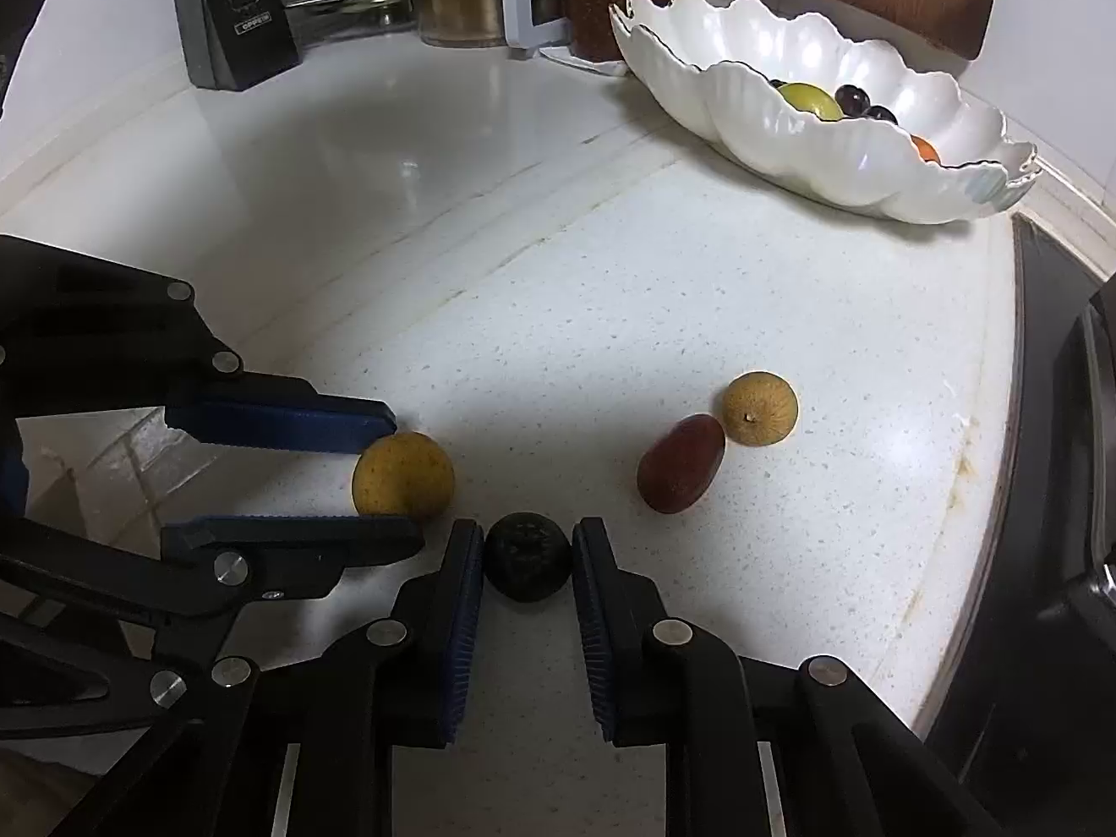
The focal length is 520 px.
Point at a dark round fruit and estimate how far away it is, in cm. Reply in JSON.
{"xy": [526, 557], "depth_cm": 11.7}
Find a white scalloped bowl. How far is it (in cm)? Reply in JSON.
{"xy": [713, 84], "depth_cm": 18.8}
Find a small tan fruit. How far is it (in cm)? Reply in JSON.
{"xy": [761, 408], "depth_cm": 13.5}
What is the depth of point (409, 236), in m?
0.220
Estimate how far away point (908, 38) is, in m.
0.263
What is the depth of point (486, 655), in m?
0.116
